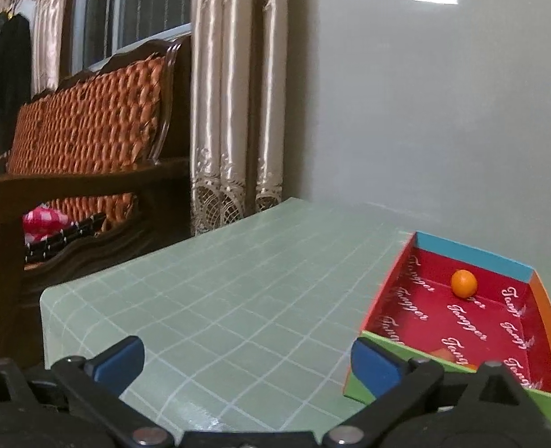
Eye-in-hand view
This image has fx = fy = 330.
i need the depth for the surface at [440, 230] Roughly 0.581 meters
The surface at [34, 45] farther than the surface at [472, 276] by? Roughly 1.016 meters
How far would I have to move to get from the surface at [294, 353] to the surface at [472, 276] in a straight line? Roughly 0.231 meters
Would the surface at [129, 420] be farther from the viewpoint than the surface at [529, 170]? No
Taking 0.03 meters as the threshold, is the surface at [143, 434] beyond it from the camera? Yes
